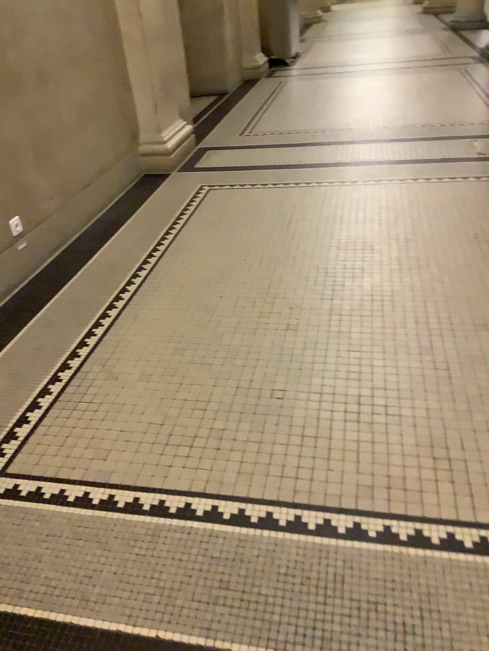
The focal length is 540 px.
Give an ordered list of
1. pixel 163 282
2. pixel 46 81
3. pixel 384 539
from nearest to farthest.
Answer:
1. pixel 384 539
2. pixel 163 282
3. pixel 46 81

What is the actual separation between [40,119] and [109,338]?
140 cm

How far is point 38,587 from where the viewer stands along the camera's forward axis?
4.56ft

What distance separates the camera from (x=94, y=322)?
249 cm

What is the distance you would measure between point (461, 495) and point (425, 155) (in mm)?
3308

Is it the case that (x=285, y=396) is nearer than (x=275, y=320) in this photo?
Yes

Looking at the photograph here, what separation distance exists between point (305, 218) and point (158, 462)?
2056 millimetres

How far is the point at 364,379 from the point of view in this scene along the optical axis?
1981 millimetres

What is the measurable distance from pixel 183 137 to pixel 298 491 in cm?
399

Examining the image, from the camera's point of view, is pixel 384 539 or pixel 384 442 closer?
pixel 384 539

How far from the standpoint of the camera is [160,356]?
7.26 ft

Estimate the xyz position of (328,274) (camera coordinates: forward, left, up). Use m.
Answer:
(2.69, -0.42, 0.22)

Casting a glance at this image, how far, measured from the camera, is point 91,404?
1.99 metres

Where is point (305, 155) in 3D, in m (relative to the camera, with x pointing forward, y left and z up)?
(4.44, -0.51, 1.35)

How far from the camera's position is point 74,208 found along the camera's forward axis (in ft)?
10.9

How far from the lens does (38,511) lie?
1605 millimetres

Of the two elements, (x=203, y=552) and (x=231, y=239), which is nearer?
(x=203, y=552)

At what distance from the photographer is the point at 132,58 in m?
3.96

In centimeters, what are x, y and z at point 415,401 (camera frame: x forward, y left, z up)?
(186, -59, -29)

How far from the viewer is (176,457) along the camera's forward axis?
1729 mm

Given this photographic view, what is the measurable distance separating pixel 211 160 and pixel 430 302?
2.72 meters

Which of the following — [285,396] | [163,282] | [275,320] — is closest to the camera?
[285,396]

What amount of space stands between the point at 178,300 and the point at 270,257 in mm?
612
